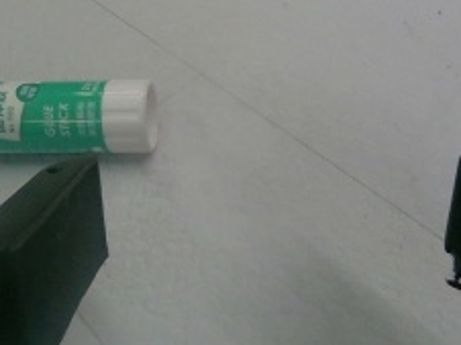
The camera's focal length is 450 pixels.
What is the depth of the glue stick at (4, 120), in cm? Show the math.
Actual size ~ 2.3 cm
Edges: (4, 83), (5, 152)
Size in pixels = sqrt((5 - 4)**2 + (152 - 83)**2) = 69 px
Distance = focal length * actual size / size in pixels = 450 * 2.3 / 69 = 15.0 cm
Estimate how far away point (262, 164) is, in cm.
15.8
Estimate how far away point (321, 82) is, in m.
0.182
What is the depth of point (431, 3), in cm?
21.4
